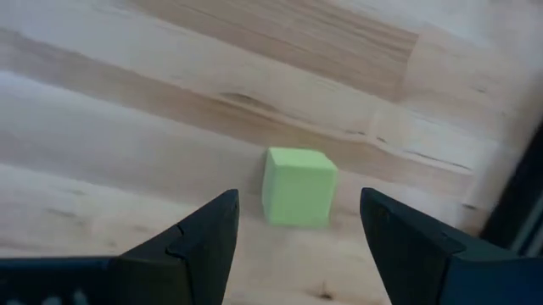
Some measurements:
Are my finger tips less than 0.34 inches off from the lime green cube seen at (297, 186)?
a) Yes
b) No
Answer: b
